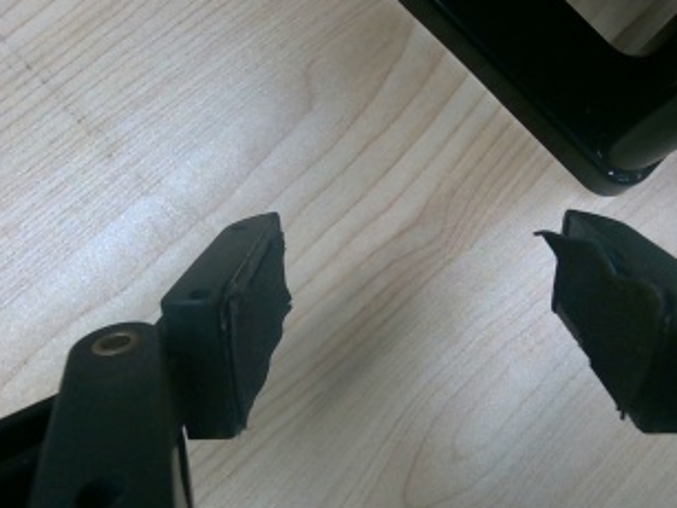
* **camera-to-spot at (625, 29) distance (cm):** 17
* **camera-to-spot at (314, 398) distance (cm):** 15
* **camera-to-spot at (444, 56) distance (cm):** 17
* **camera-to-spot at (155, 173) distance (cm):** 17
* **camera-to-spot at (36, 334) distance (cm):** 16
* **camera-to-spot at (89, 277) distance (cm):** 16
